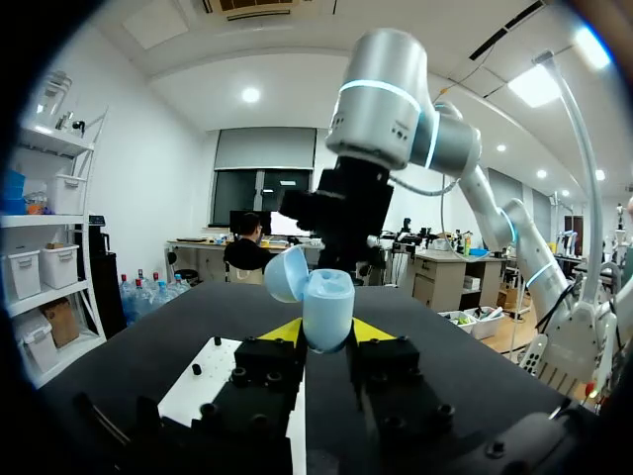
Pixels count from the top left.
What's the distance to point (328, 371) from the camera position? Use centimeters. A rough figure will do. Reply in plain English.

Point (328, 371) has a depth from the camera of 25 cm.

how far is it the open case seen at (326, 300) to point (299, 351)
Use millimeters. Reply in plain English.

A string stretched from the open case seen at (326, 300) to point (299, 351) would measure 28 mm.

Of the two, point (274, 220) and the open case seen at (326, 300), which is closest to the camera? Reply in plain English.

In the depth comparison of point (274, 220) and the open case seen at (326, 300), the closer one is the open case seen at (326, 300).

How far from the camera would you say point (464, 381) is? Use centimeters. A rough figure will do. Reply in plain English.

The z-distance from the camera to point (464, 381) is 19 cm.

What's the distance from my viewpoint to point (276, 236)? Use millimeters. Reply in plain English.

From the viewpoint of this photo, point (276, 236) is 2538 mm away.

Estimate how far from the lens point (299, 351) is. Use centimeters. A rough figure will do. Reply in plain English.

In this image, the depth of point (299, 351) is roughly 9 cm.

